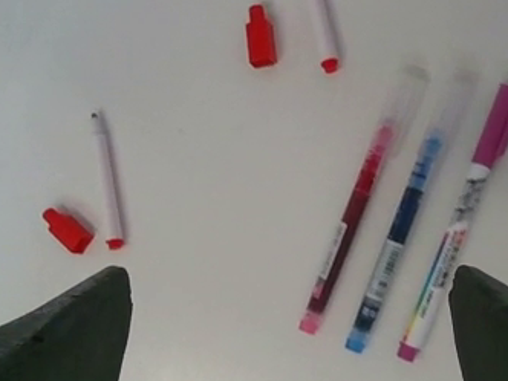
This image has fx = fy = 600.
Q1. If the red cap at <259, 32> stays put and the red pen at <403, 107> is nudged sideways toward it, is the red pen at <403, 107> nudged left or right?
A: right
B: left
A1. B

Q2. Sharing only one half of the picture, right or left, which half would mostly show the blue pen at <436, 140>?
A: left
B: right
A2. B

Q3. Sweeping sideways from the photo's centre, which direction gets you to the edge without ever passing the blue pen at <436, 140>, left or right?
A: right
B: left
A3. B

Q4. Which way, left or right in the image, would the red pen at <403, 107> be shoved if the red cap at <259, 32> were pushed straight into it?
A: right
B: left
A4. A

